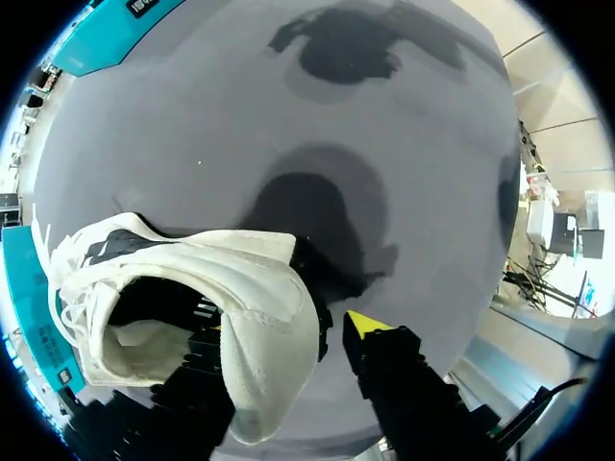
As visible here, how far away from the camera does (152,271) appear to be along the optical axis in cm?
6.8

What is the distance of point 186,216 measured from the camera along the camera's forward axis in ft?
0.488

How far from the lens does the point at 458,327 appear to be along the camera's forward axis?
0.170 metres

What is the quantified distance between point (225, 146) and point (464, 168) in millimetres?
231

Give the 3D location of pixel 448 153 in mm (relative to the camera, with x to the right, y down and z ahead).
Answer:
(142, -81, 154)

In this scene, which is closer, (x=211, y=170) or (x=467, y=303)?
(x=211, y=170)

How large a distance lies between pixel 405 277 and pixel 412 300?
26 mm

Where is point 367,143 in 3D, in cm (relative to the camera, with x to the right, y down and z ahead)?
(5.1, -7.5, 15.0)

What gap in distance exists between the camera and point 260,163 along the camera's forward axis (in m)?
0.148

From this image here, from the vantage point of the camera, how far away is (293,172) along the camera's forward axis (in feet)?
0.492

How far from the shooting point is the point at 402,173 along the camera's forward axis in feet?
0.504

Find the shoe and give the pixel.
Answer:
(260,289)

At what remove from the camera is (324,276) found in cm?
15.7

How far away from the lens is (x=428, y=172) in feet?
0.506

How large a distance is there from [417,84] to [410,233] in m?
0.161

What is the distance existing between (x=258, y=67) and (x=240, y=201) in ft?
0.435
